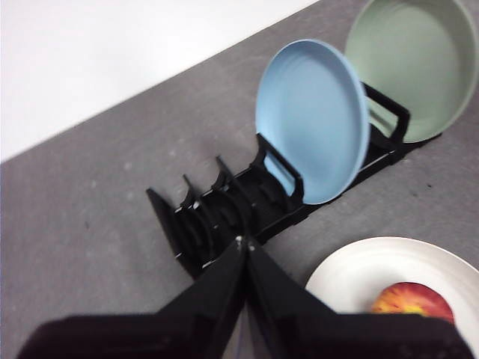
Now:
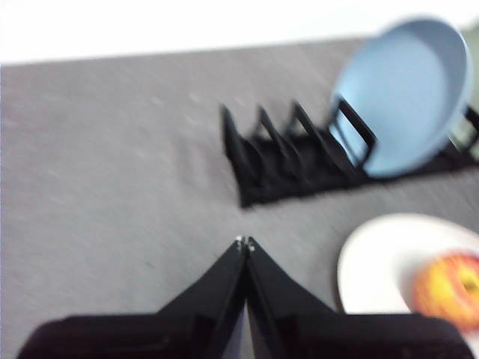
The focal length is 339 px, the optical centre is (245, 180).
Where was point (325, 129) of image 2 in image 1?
[260, 162]
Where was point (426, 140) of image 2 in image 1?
[346, 163]
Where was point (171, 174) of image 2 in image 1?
[123, 267]
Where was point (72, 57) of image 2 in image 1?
[1, 161]
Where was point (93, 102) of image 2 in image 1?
[33, 208]
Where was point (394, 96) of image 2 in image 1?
[306, 117]
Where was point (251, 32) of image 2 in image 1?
[165, 65]
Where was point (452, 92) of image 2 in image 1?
[353, 110]
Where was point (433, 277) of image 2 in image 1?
hidden
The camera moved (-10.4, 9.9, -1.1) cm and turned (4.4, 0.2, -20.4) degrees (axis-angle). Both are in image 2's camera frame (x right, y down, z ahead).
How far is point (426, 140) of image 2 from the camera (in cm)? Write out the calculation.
In image 1: (346, 163)
Lens distortion: small
Without the rotation = (346, 163) rotated by (-4.4, -0.2, 20.4) degrees = (340, 225)
Disparity in x = 340 - 426 = -86 px
Pixels from centre = 340 - 245 = 95 px
Depth = (focal length * move right - pixels from centre * move ahead) / disparity = (339 * (-10.4) - 95 * (-1.1)) / (-86) = (-3525.6 - (-104.5)) / (-86) = -3421.1 / (-86) = 39.8 cm
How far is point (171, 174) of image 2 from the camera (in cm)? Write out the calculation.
In image 1: (123, 267)
Lens distortion: small
Without the rotation = (123, 267) rotated by (-4.4, -0.2, 20.4) degrees = (92, 245)
Disparity in x = 92 - 171 = -79 px
Pixels from centre = 92 - 245 = -153 px
Depth = (focal length * move right - pixels from centre * move ahead) / disparity = (339 * (-10.4) - (-153) * (-1.1)) / (-79) = (-3525.6 - 168.3) / (-79) = -3693.9 / (-79) = 46.8 cm
